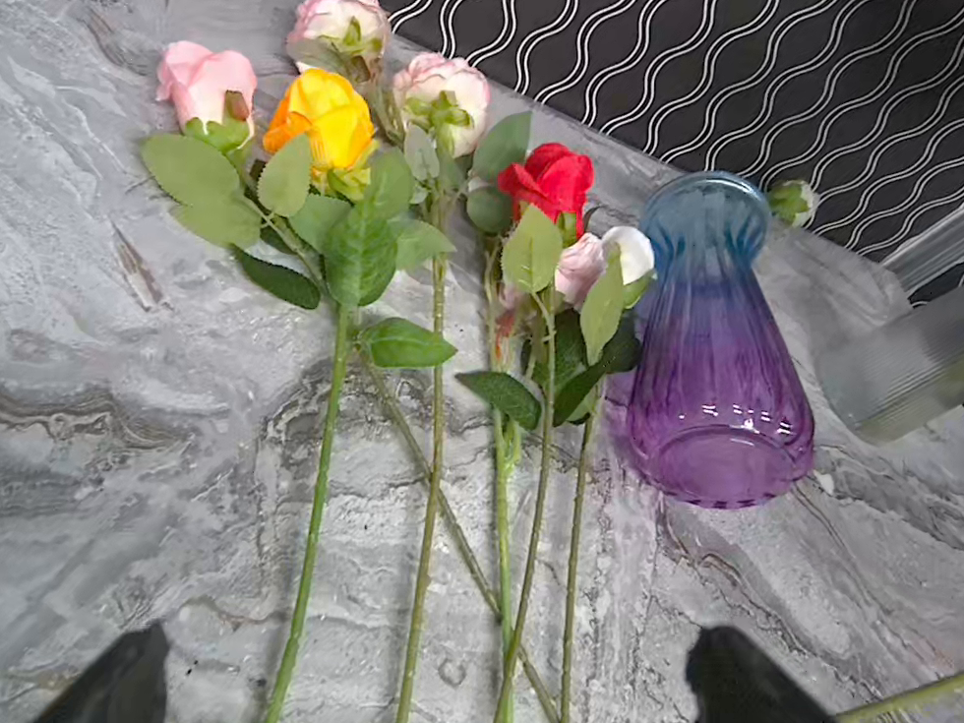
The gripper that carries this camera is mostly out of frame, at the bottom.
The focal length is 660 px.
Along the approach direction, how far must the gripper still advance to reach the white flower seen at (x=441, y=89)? 42.8 cm.
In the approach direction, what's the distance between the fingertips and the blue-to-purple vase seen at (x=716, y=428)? 24.2 cm.
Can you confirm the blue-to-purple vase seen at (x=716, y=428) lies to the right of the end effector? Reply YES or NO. YES.
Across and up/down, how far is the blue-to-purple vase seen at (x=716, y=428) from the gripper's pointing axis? Right by 16.1 cm and down by 13.0 cm.
